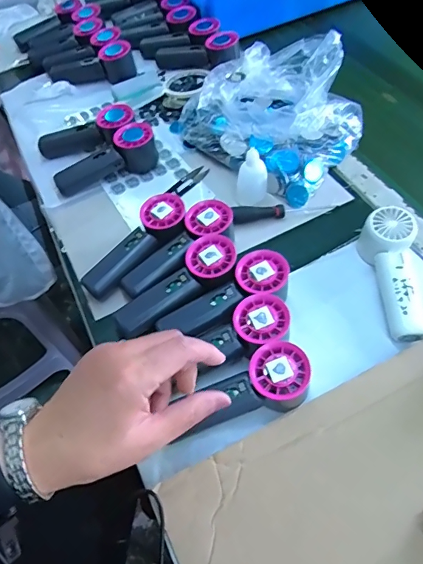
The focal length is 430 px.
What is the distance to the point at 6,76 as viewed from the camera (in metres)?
0.886

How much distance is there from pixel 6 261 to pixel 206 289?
0.482 m

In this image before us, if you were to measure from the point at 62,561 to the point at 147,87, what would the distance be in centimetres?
71.0

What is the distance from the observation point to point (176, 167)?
66.1 cm

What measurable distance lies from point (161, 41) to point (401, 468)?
2.676 ft

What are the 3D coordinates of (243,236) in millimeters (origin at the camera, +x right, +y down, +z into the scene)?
(42, -60, 566)

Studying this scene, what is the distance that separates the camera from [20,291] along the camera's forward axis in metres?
0.823

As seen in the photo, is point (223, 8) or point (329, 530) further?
point (223, 8)

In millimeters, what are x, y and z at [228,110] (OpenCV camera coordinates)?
(26, -259, 655)

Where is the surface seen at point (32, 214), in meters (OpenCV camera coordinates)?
(-0.352, -0.133, 0.852)

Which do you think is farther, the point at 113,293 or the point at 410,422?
the point at 113,293

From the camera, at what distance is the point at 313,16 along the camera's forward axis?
3.027 feet

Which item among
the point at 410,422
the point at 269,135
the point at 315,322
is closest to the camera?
the point at 410,422

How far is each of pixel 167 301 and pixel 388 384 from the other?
248 millimetres

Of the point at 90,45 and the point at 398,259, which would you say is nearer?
the point at 398,259

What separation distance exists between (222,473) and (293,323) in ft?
0.590

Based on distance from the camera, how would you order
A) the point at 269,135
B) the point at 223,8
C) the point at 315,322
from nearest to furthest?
the point at 315,322
the point at 269,135
the point at 223,8

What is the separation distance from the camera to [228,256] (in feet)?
1.605

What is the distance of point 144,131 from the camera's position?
62.1 centimetres

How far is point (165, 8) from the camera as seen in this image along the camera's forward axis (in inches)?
33.70

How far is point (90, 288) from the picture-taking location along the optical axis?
1.675 feet

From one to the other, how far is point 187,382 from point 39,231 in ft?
1.928

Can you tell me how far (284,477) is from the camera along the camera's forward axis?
0.401 meters
